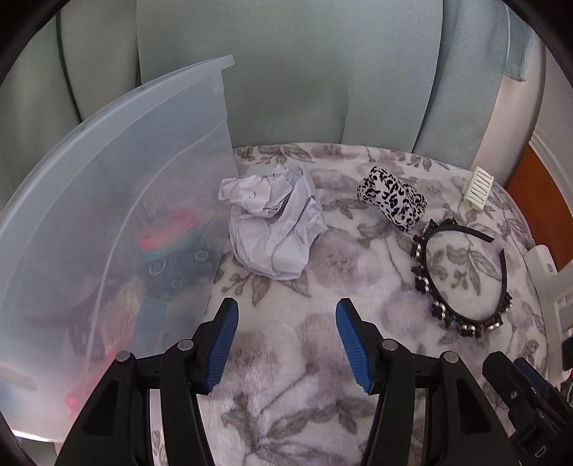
**Question:** Is the leopard-print scrunchie at (392, 197) more remote from the camera than the translucent plastic container at (107, 197)? Reply YES or NO.
**Answer:** YES

**Question:** The crumpled white paper at (274, 222) — depth (centimetres)?
**Answer:** The crumpled white paper at (274, 222) sits about 16.7cm away.

**Question:** Depth of the grey floral blanket at (304, 394) from the viewer (centimetres)?
**Answer:** It's about 12.8cm away.

**Question:** Distance from camera to pixel (198, 355): does it exceed 10cm? Reply YES or NO.
**Answer:** NO

